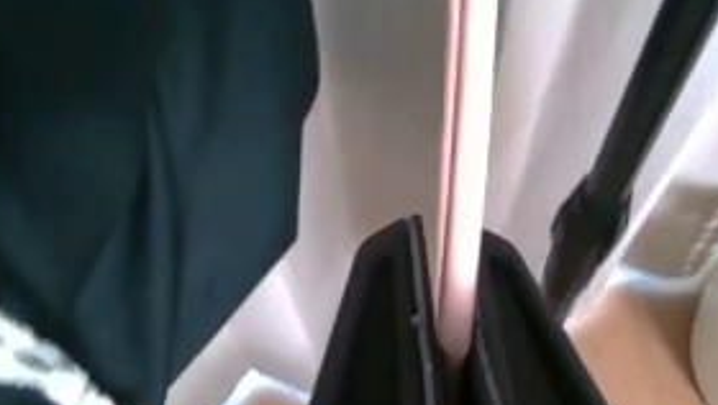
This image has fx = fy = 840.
Q: Estimate the camera's range to pixel (637, 14). In centimeters, please. Leave out the unit.
A: 70.4
Q: i need the depth for pixel (134, 378)
In centimeters, please. Leave out the unit.
A: 39.7
Q: closer to camera: pixel (19, 265) or pixel (629, 347)?
A: pixel (19, 265)
Q: From this vantage point, how far off is pixel (373, 93)? In centimeters, please. Leave out the unit.
A: 71.6
Q: What's the range from the camera to pixel (619, 308)? In centimeters, please. Leave out the unit.
A: 127.8
